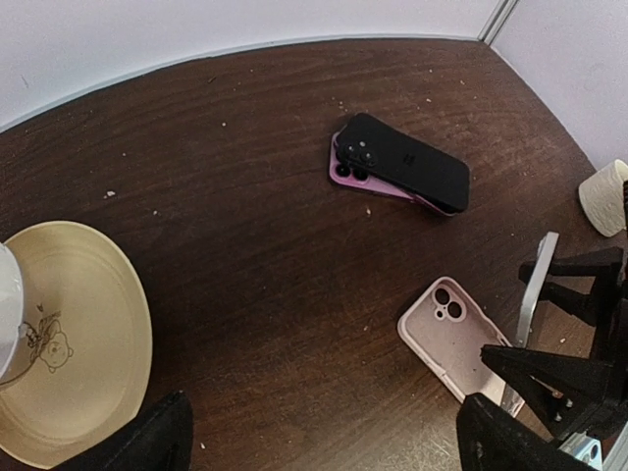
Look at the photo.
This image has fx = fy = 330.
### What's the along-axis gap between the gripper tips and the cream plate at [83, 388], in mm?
around 66 millimeters

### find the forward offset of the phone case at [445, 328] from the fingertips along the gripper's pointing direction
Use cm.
around 16.2 centimeters

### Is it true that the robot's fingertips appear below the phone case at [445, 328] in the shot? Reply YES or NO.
YES

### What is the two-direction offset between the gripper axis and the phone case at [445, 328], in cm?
right: 10.9 centimeters, down: 9.6 centimeters

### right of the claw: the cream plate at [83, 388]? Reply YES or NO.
NO

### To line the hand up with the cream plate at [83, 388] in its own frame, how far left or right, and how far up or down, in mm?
left: 187 millimeters, down: 94 millimeters

